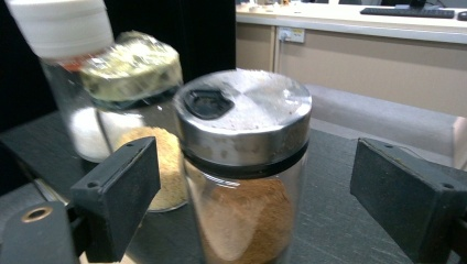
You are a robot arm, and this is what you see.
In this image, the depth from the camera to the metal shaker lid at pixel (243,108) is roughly 87 mm.
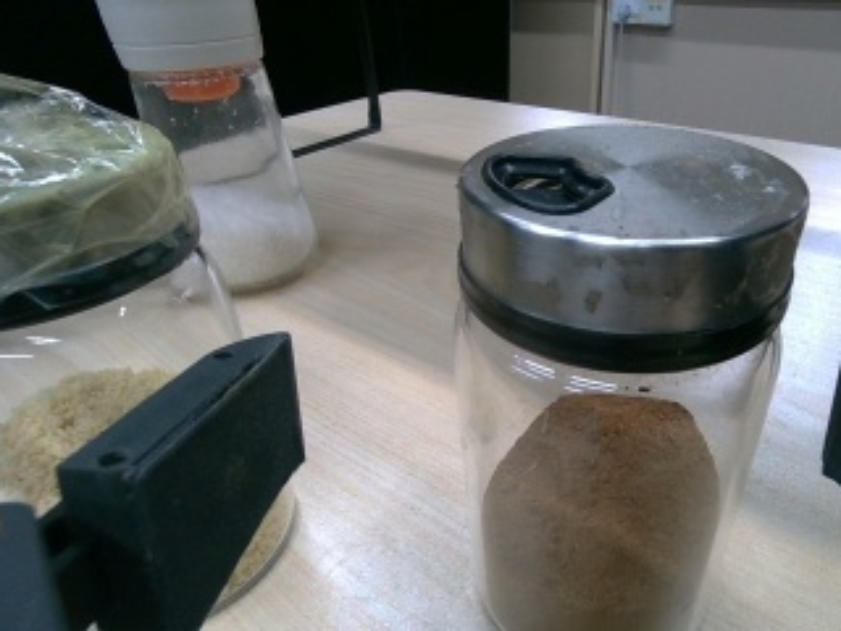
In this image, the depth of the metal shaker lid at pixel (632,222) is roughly 76 mm.
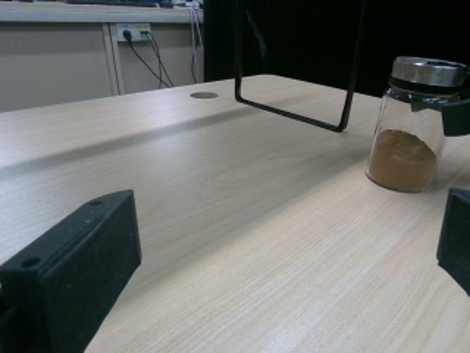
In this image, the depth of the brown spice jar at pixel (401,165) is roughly 274 mm.
